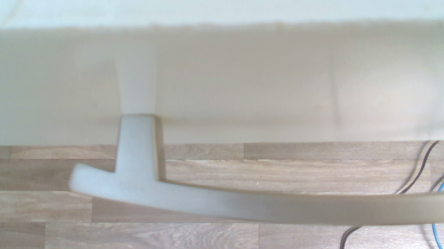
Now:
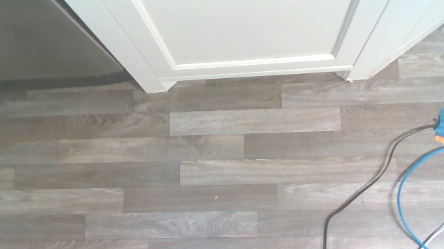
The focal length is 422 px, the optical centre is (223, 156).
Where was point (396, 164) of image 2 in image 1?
[430, 170]
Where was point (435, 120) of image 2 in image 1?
out of view
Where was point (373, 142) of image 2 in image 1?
[404, 142]
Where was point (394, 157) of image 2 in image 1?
[428, 161]
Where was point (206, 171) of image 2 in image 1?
[196, 173]
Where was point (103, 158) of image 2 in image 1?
[68, 154]
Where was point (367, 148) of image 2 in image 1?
[396, 149]
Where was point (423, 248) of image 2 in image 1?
out of view
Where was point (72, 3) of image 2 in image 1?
out of view
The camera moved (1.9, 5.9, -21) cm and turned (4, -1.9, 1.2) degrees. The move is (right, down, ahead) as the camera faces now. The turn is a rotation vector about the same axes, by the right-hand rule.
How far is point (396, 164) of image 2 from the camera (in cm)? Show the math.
Match in image 1: (430, 170)
Lens distortion: small
Corrected for the turn = (430, 170) rotated by (-4, 1.9, -1.2) degrees = (449, 196)
Shift in x = 449 - 396 = 53 px
Pixels from centre = 449 - 223 = 226 px
Depth = (focal length * move right - pixels from centre * move ahead) / shift = (422 * 1.9 - 226 * (-21)) / 53 = (801.8 - (-4746)) / 53 = 5547.8 / 53 = 104.7 cm
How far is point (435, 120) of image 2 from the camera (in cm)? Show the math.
Match in image 1: out of view, so can't triangulate
Depth ≈ 104.9 cm
